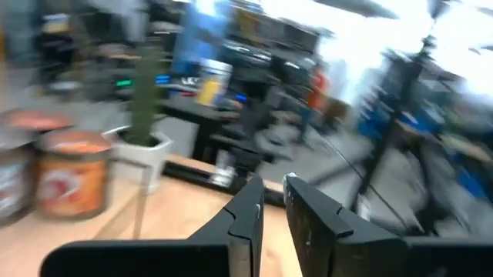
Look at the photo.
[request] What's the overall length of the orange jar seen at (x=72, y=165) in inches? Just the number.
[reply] 4.2
